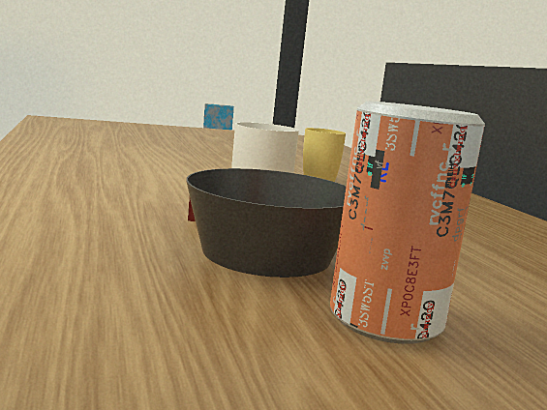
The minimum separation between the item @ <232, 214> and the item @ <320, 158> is 239 millimeters.
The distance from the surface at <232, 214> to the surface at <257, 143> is 280 millimeters.
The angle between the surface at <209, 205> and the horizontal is 74°.
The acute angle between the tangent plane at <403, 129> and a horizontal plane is 90°.
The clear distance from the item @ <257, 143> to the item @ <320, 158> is 33 millimeters.
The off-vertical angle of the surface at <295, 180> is 16°.
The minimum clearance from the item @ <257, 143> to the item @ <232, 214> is 161 millimeters.
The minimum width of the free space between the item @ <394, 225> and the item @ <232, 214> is 25 millimeters.
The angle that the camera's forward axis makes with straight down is 77°.
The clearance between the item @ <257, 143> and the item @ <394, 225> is 298 millimeters.
